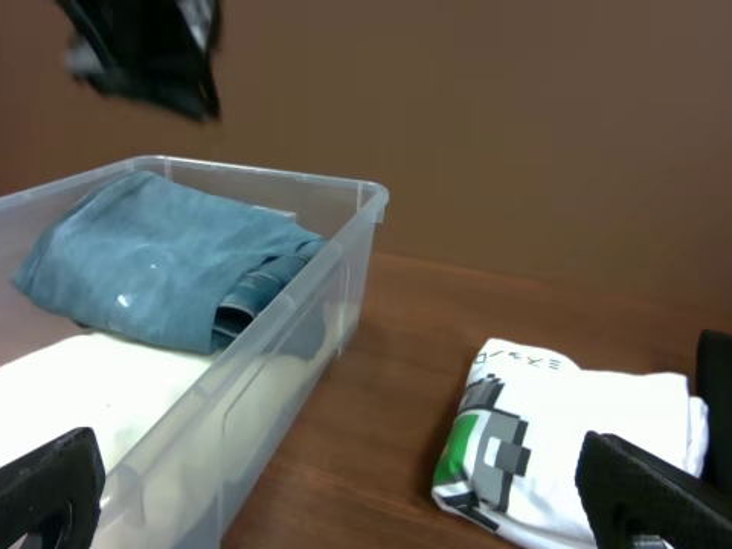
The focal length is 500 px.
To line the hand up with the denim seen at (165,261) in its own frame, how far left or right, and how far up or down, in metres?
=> The alignment correction needed for the denim seen at (165,261) in the gripper frame is 0.154 m to the left and 0.087 m down.
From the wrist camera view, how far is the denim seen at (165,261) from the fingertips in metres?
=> The gap between the jaw tips and the denim seen at (165,261) is about 0.345 m.
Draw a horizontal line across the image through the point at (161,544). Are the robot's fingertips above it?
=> Yes.
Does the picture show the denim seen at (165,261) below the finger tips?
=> No.
